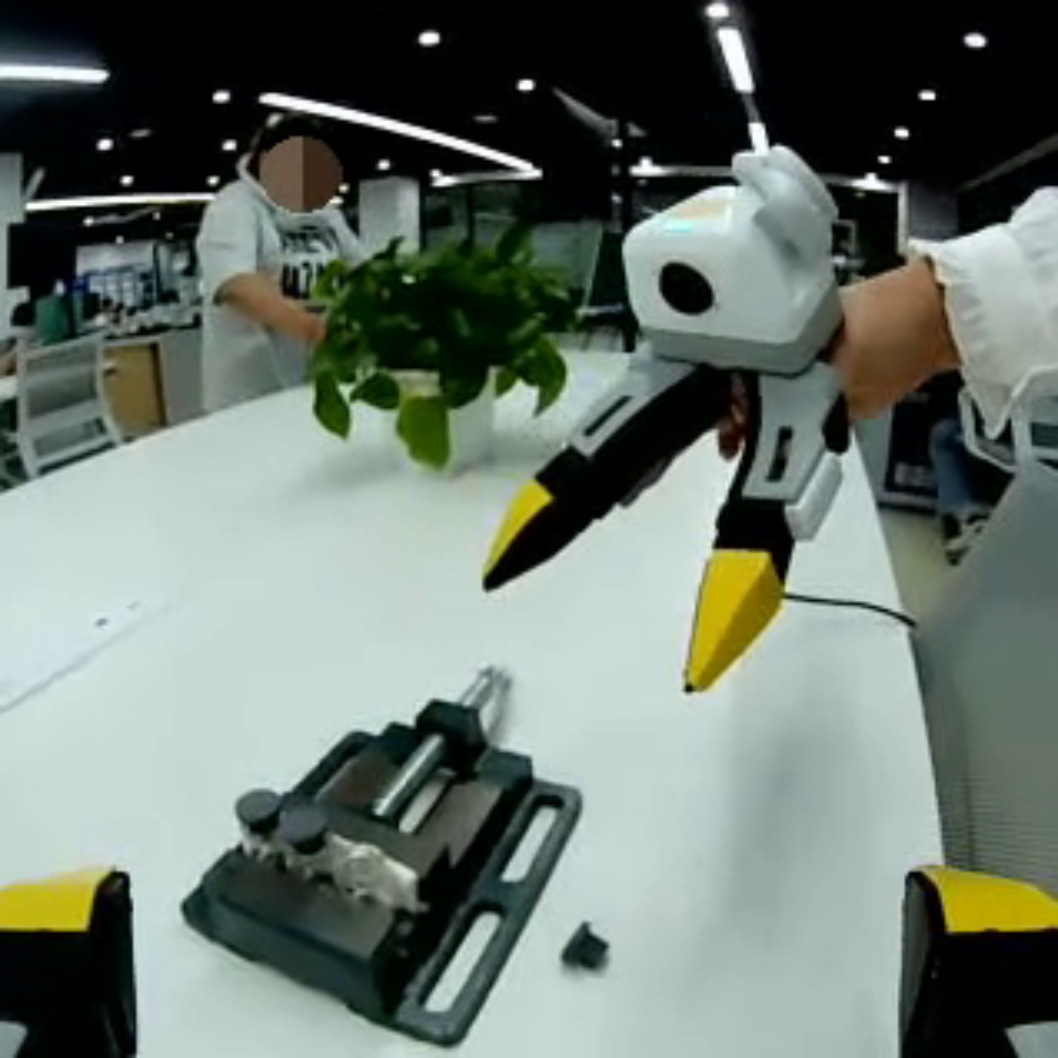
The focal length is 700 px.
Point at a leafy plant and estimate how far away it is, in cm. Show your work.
Pixel: (467, 314)
Edge pixels: (309, 364), (551, 338)
Size in pixels = sqrt((551 - 309)**2 + (364 - 338)**2) = 243 px
True size ~ 28.9 cm
Depth = focal length * true size / size in pixels = 700 * 28.9 / 243 = 83.3 cm
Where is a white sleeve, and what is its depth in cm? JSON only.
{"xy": [231, 224], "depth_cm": 136.4}
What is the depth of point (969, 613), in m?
0.403
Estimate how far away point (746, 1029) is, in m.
0.215
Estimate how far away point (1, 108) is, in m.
3.191
